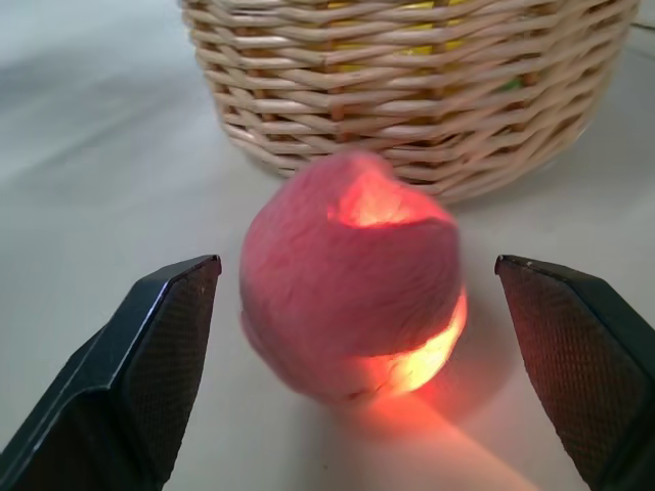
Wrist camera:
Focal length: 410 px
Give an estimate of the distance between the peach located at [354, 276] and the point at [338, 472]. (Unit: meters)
0.056 m
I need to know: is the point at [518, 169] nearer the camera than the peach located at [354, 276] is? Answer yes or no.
no
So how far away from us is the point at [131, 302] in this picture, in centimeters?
7.1 cm
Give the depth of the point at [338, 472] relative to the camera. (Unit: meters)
0.104 m
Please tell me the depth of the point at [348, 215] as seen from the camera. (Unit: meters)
0.089 m
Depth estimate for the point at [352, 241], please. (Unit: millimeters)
87 mm
